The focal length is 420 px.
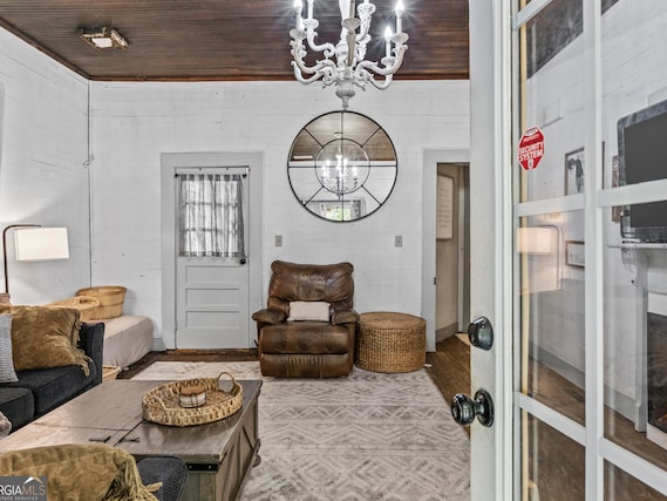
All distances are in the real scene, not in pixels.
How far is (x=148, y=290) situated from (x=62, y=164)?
5.04 feet

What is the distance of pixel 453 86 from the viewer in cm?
460

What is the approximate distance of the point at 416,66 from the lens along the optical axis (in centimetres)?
432

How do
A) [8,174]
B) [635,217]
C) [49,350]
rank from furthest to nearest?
[8,174], [49,350], [635,217]

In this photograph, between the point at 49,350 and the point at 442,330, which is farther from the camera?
the point at 442,330

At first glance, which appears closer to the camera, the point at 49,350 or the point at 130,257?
the point at 49,350

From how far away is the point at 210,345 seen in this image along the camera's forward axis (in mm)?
4770

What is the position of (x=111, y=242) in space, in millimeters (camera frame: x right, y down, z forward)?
(-2491, -92, 4838)

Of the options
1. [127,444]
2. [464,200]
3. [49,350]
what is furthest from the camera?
[464,200]

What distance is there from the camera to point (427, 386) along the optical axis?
11.6ft

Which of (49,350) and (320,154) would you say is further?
(320,154)

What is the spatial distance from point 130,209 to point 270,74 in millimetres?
2164

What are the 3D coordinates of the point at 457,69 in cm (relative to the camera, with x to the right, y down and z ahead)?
(131, -190, 441)

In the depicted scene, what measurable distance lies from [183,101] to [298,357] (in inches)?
123

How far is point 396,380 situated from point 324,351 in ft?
2.27

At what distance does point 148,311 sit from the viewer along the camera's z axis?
4812 mm

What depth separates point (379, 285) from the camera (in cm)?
469

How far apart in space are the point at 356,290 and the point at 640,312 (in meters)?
4.12

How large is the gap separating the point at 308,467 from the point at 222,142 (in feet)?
11.8

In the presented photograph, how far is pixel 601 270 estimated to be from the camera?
0.64 metres

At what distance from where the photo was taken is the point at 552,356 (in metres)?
0.75

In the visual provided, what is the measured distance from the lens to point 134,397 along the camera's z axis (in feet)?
7.03

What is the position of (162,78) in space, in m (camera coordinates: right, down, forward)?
(-1.88, -1.90, 4.71)
